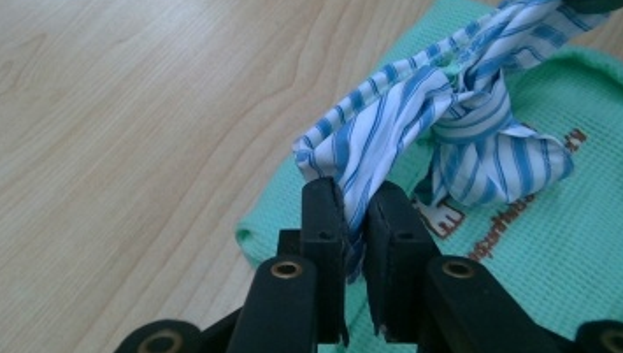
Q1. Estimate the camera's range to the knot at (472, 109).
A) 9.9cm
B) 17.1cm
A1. A)

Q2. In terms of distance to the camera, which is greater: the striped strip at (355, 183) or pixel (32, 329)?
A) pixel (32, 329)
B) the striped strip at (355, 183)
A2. A)

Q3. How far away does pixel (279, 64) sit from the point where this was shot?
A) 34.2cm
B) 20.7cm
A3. B)

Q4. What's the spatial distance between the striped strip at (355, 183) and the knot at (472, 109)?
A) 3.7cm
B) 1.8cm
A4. A)

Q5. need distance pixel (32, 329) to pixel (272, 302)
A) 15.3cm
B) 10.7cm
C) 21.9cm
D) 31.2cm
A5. A)

